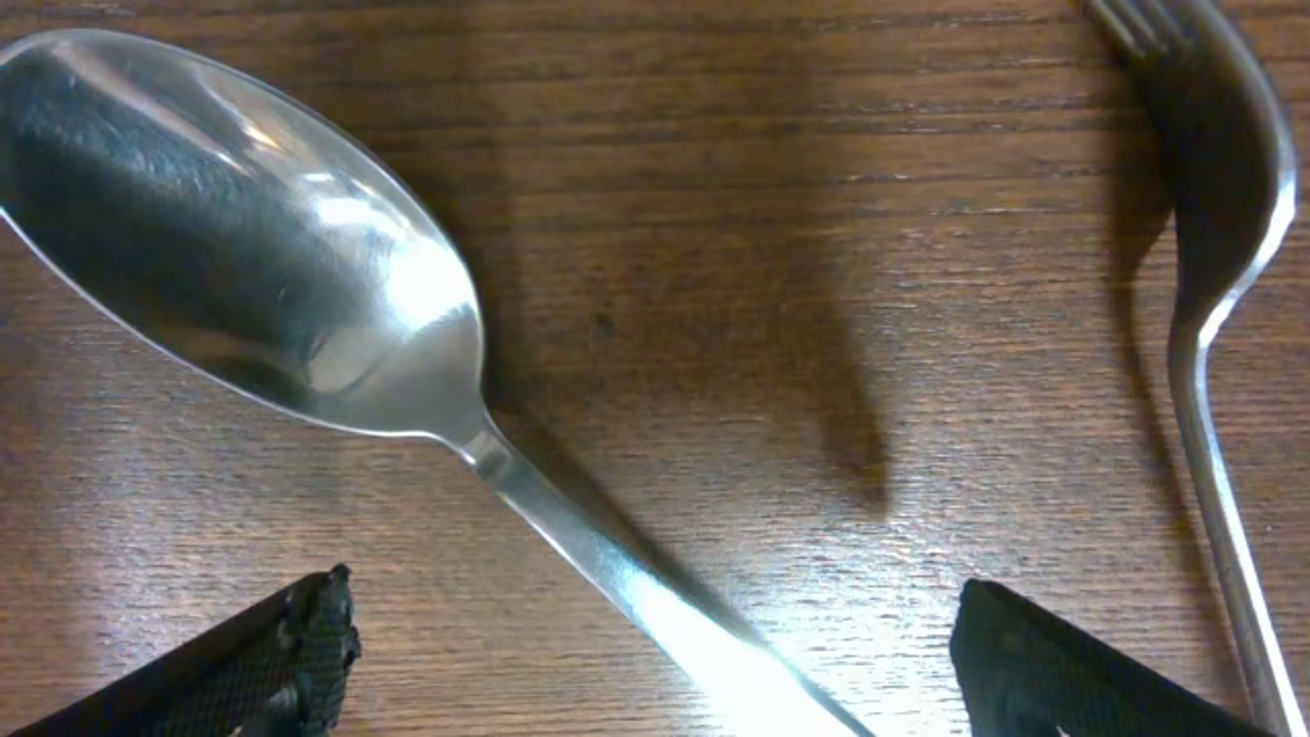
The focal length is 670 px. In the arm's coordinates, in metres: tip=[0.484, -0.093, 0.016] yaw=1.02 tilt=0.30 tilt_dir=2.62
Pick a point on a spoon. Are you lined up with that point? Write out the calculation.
Spoon: at (207, 207)
Spot straight below the gripper: (649, 554)
Error right in the picture ≈ -0.061 m
Error up in the picture ≈ 0.056 m
Picture right, in the arm's axes = (cos(yaw), sin(yaw)) = (cos(1.02), sin(1.02)) = (0.523, 0.852)
Picture up, in the arm's axes = (-sin(yaw), cos(yaw)) = (-0.852, 0.523)
Move = error right × picture right + error up × picture up = -0.061 × (0.523, 0.852) + 0.056 × (-0.852, 0.523) = (-0.080, -0.023) m
Goal = tip + move = (0.484, -0.093) + (-0.080, -0.023) = (0.404, -0.116) m
Length of the move = √((-0.080)² + (-0.023)²) = 0.083 m
Lined up (within 0.02 m)? 0.083 ≥ 0.02, so no
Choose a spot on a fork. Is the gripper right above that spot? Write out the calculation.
Fork: at (1220, 123)
Spot straight below the gripper: (649, 554)
Error right in the picture ≈ 0.084 m
Error up in the picture ≈ 0.070 m
Picture right, in the arm's axes = (cos(yaw), sin(yaw)) = (cos(1.02), sin(1.02)) = (0.523, 0.852)
Picture up, in the arm's axes = (-sin(yaw), cos(yaw)) = (-0.852, 0.523)
Move = error right × picture right + error up × picture up = 0.084 × (0.523, 0.852) + 0.070 × (-0.852, 0.523) = (-0.016, 0.108) m
Goal = tip + move = (0.484, -0.093) + (-0.016, 0.108) = (0.468, 0.015) m
Length of the move = √((-0.016)² + 0.108²) = 0.109 m
Lined up (within 0.02 m)? 0.109 ≥ 0.02, so no
